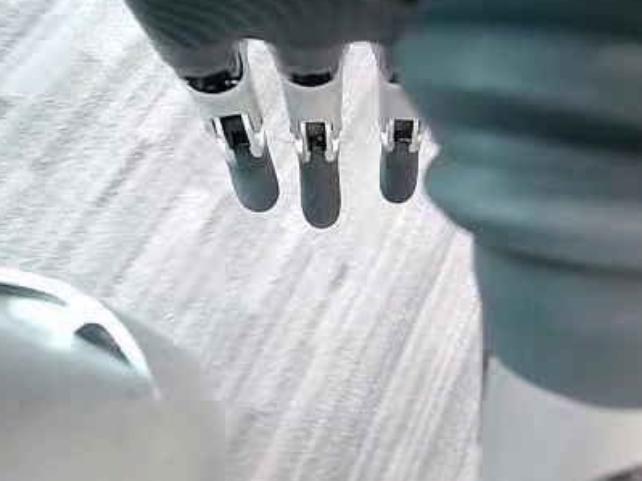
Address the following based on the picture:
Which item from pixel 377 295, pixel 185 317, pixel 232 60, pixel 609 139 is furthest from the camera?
pixel 377 295

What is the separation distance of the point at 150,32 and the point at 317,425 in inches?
20.58

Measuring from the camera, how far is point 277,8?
74mm

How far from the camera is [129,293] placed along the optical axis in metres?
0.507

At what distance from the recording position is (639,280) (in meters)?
0.053

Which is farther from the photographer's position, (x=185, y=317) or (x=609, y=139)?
(x=185, y=317)

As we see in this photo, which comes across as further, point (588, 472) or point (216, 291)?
point (216, 291)

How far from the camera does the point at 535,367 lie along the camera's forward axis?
0.065m

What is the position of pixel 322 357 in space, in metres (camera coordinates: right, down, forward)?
(0.002, 0.140, 0.567)

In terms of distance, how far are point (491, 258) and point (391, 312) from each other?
563 mm

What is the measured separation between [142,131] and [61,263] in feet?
0.541

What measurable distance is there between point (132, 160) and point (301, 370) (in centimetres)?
29.7

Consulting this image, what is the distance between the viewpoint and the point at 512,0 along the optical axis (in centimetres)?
4.9

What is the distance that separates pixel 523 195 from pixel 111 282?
508 millimetres

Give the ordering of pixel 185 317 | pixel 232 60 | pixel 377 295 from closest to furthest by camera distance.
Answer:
1. pixel 232 60
2. pixel 185 317
3. pixel 377 295

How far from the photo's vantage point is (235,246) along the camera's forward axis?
56.0 centimetres

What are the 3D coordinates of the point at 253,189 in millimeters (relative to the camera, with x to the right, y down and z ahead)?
(-23, -17, 172)

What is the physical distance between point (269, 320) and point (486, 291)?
50.0 centimetres

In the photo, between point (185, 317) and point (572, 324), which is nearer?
point (572, 324)

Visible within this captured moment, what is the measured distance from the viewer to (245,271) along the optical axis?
55.8 centimetres

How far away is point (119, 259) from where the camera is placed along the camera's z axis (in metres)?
0.512

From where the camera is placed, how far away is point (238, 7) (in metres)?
0.076

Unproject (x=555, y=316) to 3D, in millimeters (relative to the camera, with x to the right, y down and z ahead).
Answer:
(30, 10, 59)
